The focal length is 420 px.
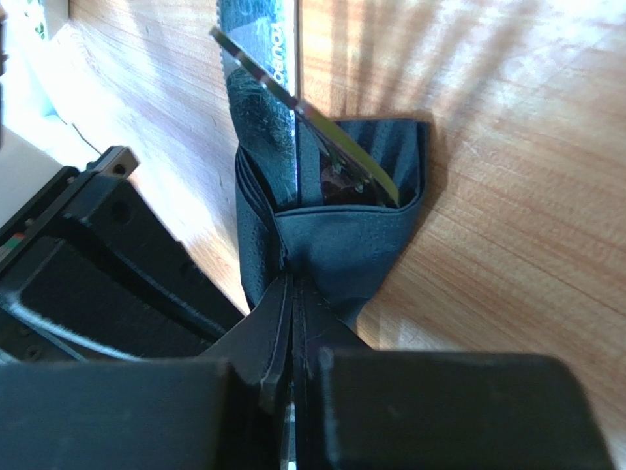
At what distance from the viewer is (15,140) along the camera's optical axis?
12.6cm

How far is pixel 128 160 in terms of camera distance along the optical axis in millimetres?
155

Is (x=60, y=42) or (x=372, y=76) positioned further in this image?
(x=60, y=42)

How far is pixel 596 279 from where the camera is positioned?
64mm

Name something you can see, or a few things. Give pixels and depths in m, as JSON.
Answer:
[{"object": "grey knife", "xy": [313, 127], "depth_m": 0.094}, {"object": "black napkin", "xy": [342, 245], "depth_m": 0.110}]

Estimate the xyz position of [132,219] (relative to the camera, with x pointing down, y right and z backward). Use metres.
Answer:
(-0.005, -0.060, -0.136)

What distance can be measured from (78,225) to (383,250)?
0.305 feet

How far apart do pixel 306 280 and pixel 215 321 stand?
0.04 metres

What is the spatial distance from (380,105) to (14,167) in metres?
0.12

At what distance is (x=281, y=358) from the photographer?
77mm

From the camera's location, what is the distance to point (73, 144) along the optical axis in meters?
0.51

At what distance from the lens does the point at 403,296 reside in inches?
4.36

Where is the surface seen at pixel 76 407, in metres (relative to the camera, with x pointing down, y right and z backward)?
(0.013, -0.018, -0.031)

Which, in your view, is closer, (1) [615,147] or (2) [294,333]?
(1) [615,147]

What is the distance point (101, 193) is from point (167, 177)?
0.407 feet

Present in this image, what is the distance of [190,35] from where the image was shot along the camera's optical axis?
127mm

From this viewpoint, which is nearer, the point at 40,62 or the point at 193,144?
the point at 193,144

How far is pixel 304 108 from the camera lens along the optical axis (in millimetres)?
91
